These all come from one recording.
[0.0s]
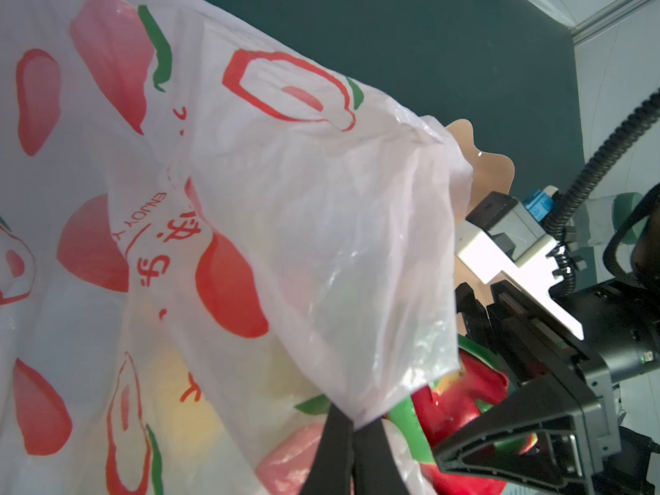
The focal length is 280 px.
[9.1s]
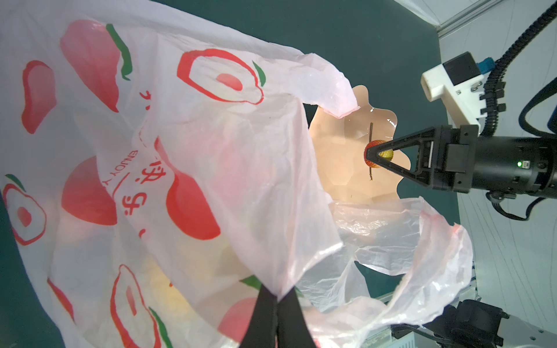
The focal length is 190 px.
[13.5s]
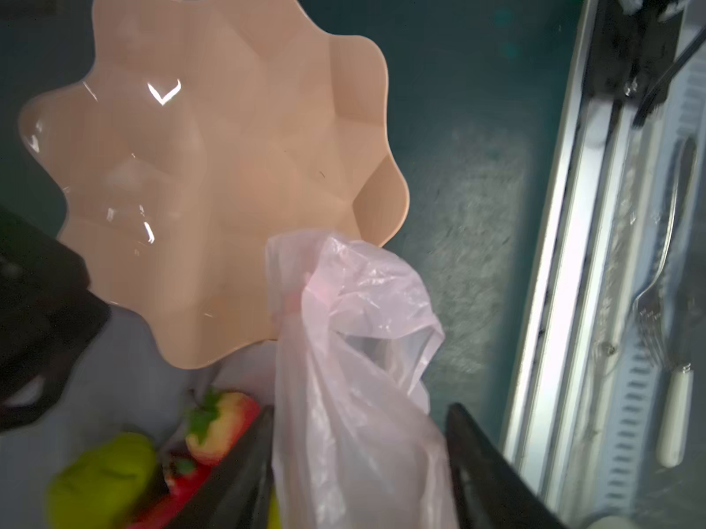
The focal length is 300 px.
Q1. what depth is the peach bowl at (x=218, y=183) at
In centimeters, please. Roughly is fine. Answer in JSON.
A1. {"value_cm": 25}

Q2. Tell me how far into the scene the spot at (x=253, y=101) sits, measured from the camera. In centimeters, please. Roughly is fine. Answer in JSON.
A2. {"value_cm": 24}

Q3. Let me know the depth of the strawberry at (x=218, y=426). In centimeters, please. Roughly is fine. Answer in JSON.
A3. {"value_cm": 21}

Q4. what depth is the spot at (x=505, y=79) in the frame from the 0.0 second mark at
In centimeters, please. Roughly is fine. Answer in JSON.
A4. {"value_cm": 47}

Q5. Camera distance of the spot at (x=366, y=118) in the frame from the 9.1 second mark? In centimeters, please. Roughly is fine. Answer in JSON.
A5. {"value_cm": 38}

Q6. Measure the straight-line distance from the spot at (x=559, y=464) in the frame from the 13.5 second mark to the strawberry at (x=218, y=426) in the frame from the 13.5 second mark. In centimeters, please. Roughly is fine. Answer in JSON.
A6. {"value_cm": 30}

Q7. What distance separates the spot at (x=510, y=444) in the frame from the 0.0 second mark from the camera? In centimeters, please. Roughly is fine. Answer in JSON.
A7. {"value_cm": 14}

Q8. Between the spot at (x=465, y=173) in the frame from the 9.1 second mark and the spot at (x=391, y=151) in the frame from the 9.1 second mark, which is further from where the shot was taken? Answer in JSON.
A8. {"value": "spot at (x=391, y=151) in the frame from the 9.1 second mark"}

